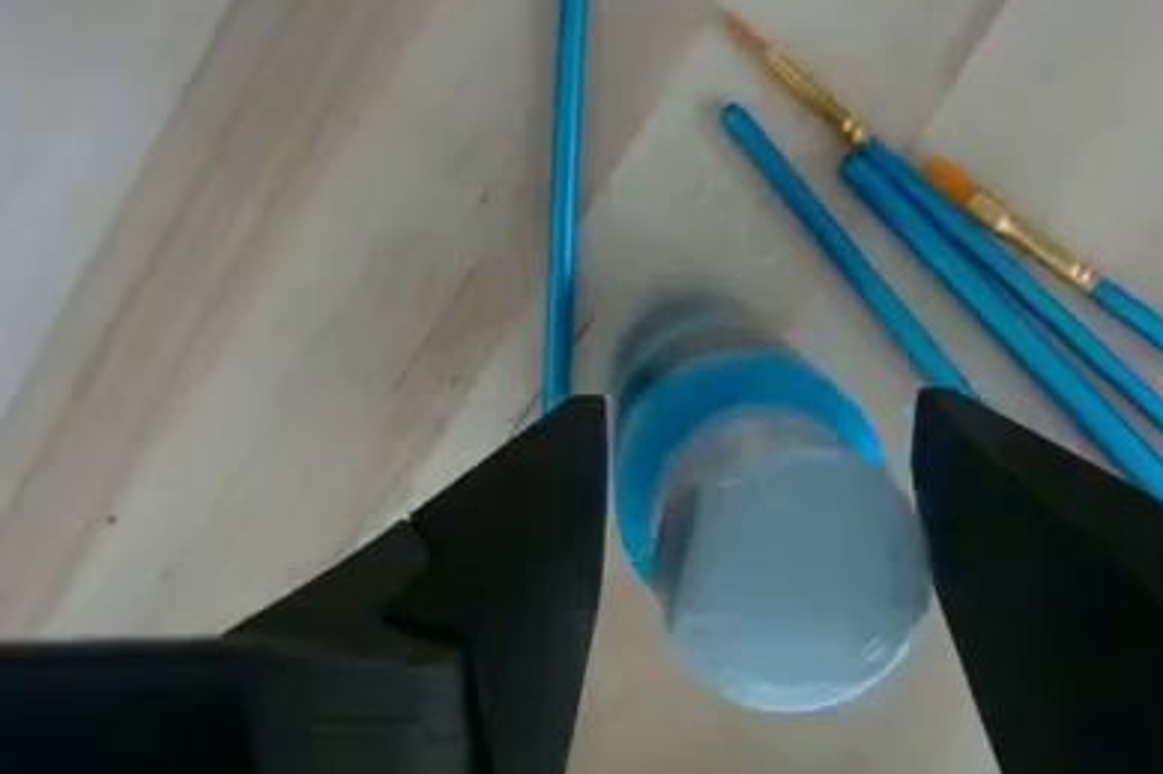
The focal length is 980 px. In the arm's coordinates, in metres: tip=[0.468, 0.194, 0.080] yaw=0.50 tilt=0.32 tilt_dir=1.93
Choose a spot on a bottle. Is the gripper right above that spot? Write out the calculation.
Bottle: pixel (769, 524)
Spot straight below the gripper: (783, 444)
Gap right in the picture ~ -0.004 m
Gap up in the picture ~ -0.003 m
Picture right, in the arm's axes = (cos(yaw), sin(yaw)) = (cos(0.50), sin(0.50)) = (0.878, 0.479)
Picture up, in the arm's axes = (-sin(yaw), cos(yaw)) = (-0.479, 0.878)
Move = gap right * picture right + gap up * picture up = -0.004 * (0.878, 0.479) + (-0.003) * (-0.479, 0.878) = (-0.002, -0.005) m
Target = tip + move = (0.468, 0.194) + (-0.002, -0.005) = (0.466, 0.189) m
Distance to move = sqrt((-0.002)**2 + (-0.005)**2) = 0.005 m
Lined up (within 0.02 m)? 0.005 < 0.02, so yes
